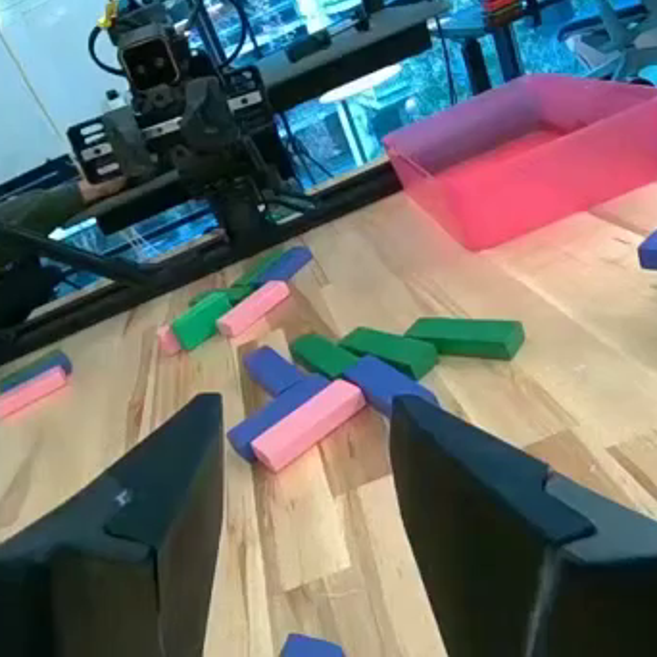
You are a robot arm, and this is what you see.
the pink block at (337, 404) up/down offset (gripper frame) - Down: 134 mm
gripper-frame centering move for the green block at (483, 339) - Right: 125 mm, then down: 97 mm
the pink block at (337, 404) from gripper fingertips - 284 mm
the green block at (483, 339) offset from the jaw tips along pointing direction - 263 mm
